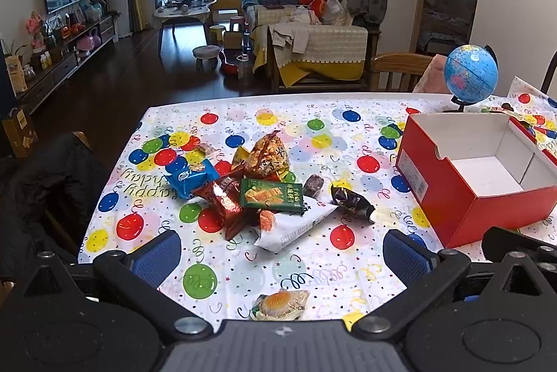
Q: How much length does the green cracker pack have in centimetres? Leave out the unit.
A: 8.6
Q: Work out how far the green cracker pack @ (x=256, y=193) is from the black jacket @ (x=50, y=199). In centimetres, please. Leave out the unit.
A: 46.0
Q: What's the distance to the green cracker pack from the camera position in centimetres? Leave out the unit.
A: 41.6
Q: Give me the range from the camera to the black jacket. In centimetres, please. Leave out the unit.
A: 51.4
